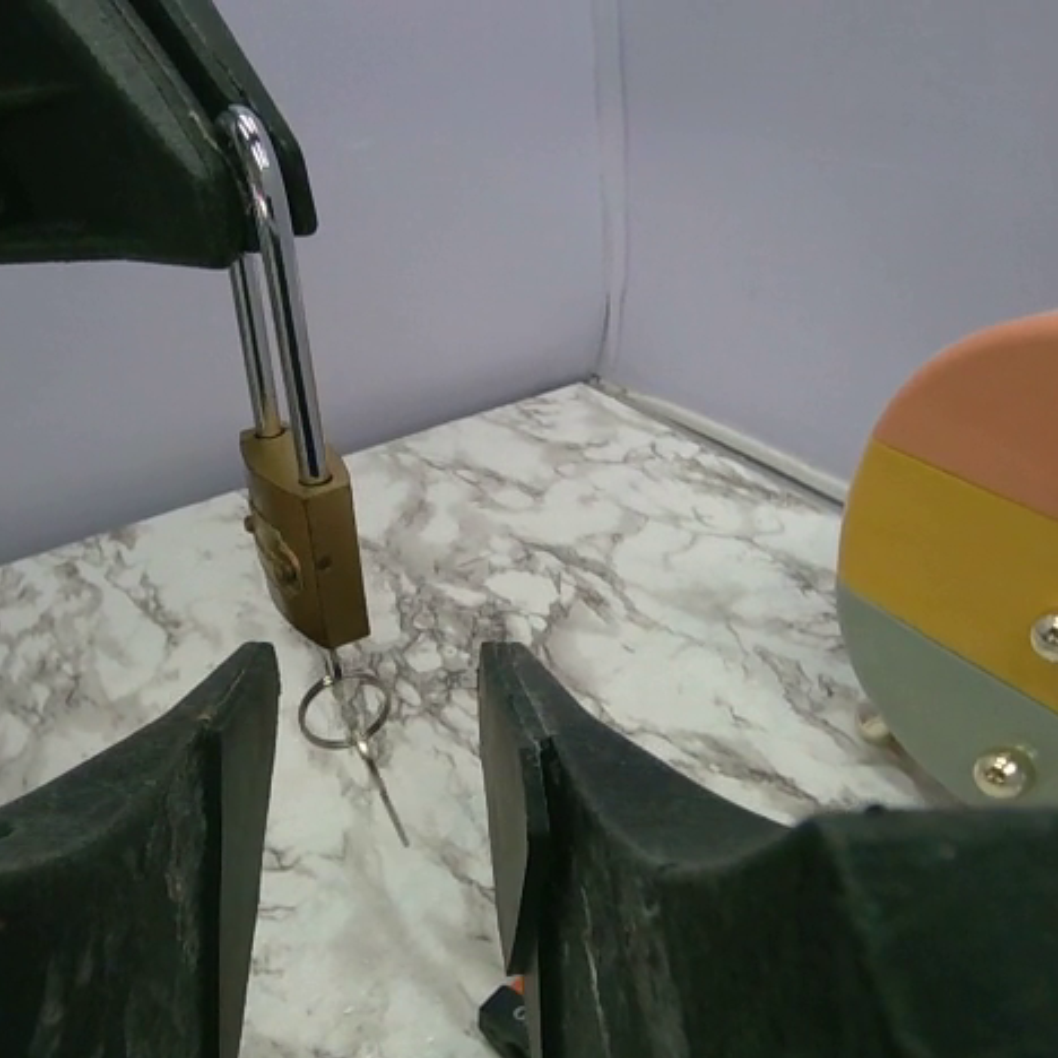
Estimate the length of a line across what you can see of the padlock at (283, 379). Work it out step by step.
Real size ~ 7.5 cm
Edges: (250, 112), (316, 644)
Apparent size = sqrt((316 - 250)**2 + (644 - 112)**2) = 536 px
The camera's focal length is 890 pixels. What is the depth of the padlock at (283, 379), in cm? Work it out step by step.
Distance from the camera = focal length * real size / apparent size = 890 * 7.5 / 536 = 12.5 cm
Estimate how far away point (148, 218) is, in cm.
12.7
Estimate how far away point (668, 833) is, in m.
0.070
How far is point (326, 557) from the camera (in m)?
0.130
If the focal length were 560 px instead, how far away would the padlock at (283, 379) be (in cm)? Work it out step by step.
Distance from the camera = focal length * real size / apparent size = 560 * 7.5 / 536 = 7.8 cm
